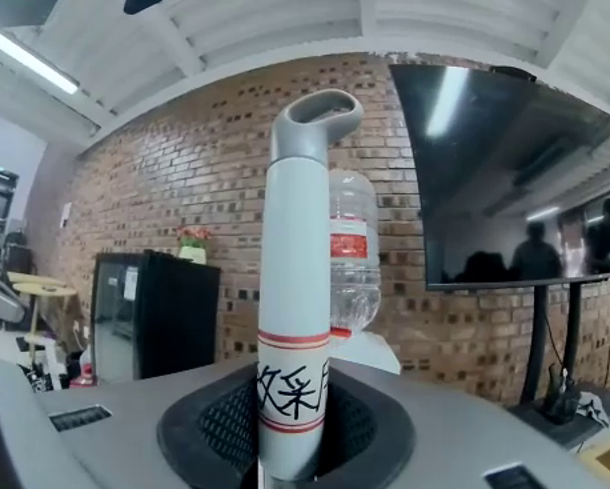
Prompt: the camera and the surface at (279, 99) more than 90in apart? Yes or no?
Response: No

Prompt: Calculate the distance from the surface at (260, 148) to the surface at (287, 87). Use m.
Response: Roughly 0.505m

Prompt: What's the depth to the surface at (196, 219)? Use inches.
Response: Roughly 40.7in

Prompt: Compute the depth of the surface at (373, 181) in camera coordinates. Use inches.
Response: Roughly 34.9in

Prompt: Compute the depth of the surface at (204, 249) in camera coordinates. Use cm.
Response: Roughly 93.1cm

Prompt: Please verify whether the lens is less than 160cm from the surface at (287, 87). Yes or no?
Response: Yes

